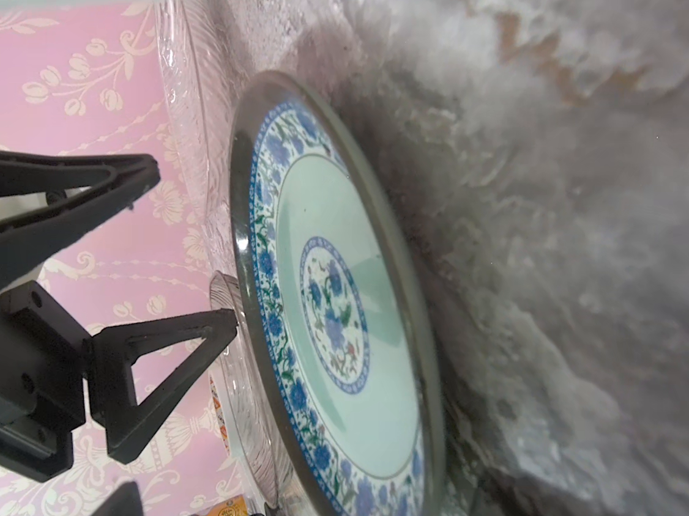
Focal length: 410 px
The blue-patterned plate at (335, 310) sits 6.4 cm from the gripper's fingertips.
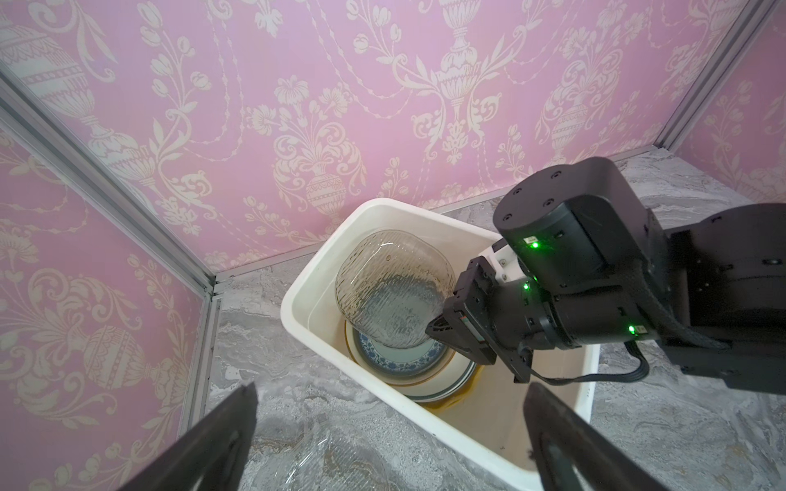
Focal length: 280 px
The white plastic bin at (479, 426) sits 37.3 cm from the gripper's fingertips.
